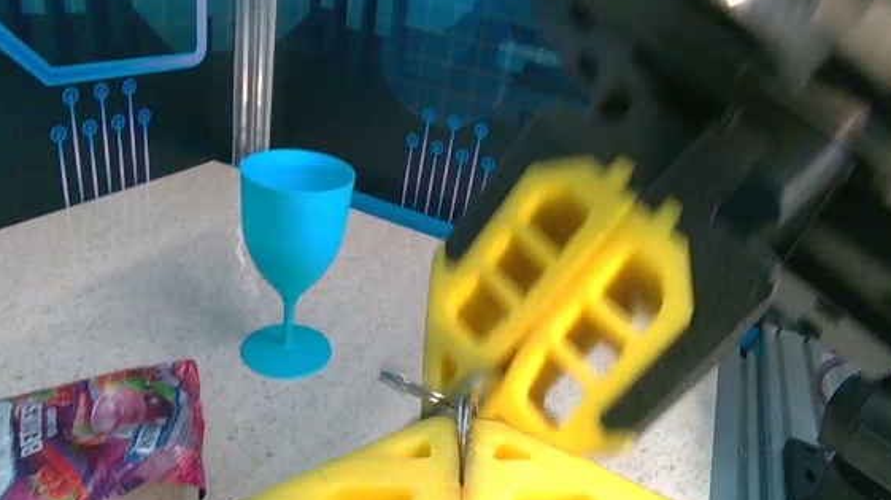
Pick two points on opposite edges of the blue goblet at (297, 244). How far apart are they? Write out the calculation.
Physical size ~ 18.3 cm
Edge pixels: (297, 150), (297, 376)
Size in pixels = 376 - 150 = 226 px
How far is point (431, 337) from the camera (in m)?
0.124
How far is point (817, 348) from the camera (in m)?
0.673
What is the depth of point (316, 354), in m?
0.524
